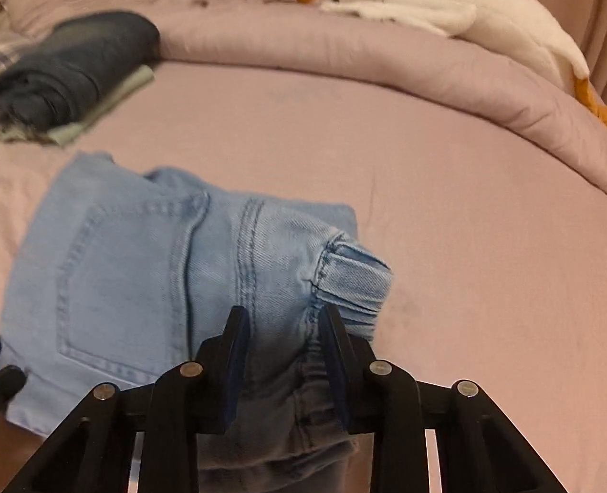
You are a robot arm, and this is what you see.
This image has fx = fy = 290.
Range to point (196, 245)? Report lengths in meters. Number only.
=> 0.138
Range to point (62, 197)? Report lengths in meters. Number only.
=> 0.150
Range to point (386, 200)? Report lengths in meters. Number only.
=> 0.220
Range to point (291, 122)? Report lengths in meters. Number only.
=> 0.275
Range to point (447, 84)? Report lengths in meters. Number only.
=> 0.303
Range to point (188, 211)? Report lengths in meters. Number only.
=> 0.147
